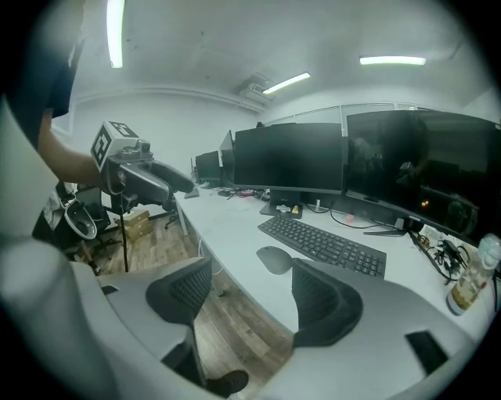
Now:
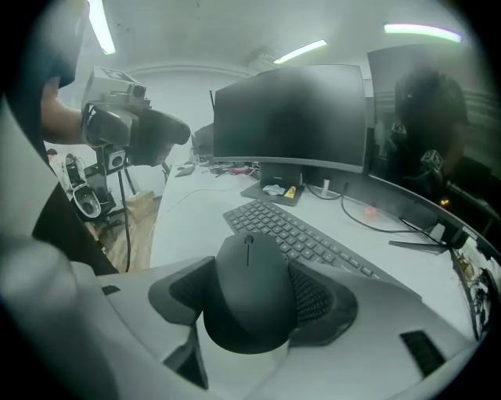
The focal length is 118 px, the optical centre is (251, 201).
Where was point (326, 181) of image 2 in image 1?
[318, 201]
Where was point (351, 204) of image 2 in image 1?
[337, 214]
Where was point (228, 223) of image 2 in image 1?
[264, 232]
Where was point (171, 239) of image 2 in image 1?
[227, 245]
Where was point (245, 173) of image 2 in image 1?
[252, 196]
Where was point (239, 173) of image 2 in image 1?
[247, 196]
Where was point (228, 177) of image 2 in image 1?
[238, 199]
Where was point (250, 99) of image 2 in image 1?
[267, 144]
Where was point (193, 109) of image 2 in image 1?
[189, 133]
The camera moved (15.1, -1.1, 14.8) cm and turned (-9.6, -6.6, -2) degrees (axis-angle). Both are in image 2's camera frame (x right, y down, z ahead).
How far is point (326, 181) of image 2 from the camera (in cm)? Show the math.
Same point in image 1: (318, 201)
Lens distortion: too large to triangulate
Estimated depth ≈ 39.2 cm
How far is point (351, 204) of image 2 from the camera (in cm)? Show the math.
Same point in image 1: (337, 214)
Lens distortion: too large to triangulate
Estimated depth ≈ 32.8 cm
